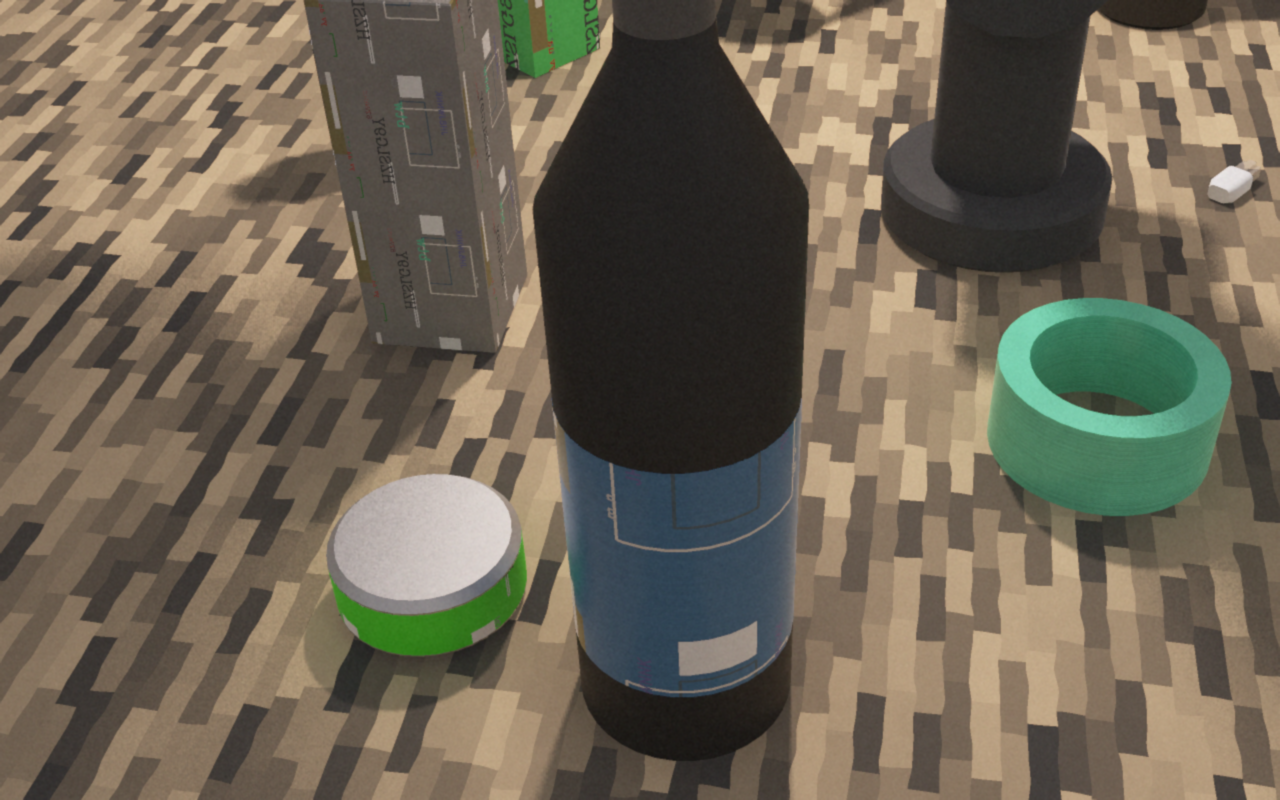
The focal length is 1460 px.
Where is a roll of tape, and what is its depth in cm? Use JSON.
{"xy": [1098, 445], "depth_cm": 65.0}
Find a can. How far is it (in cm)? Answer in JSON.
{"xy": [427, 565], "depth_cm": 61.9}
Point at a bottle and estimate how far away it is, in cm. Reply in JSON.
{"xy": [676, 386], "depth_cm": 45.6}
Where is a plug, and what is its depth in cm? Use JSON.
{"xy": [1233, 182], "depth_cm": 86.5}
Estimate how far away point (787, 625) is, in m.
0.567
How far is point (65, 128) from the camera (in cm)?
100.2
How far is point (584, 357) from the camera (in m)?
0.463
